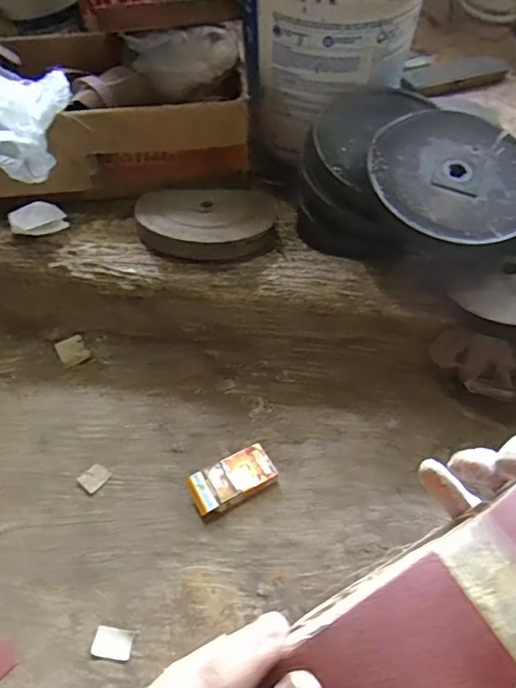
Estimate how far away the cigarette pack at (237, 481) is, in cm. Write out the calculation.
Edge pixels: (192, 500), (271, 460)
Real size ≈ 11.1 cm
Apparent size = sqrt((271 - 192)^2 + (500 - 460)^2) = 89 px
Focal length ≈ 520 px
Depth = focal length * real size / apparent size = 520 * 11.1 / 89 = 64.9 cm
